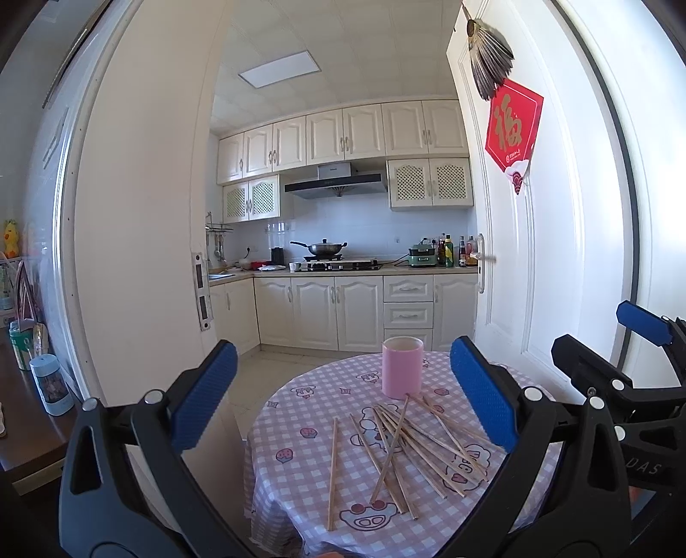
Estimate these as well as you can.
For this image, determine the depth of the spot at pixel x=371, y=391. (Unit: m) approx. 0.500 meters
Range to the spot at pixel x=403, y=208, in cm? approx. 231.7 centimeters
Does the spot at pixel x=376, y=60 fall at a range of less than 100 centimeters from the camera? no
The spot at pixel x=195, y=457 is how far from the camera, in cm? approx. 29.8 centimeters
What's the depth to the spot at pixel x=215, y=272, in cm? approx. 250.7 centimeters
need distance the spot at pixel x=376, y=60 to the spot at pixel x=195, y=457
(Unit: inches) approx. 86.5 inches
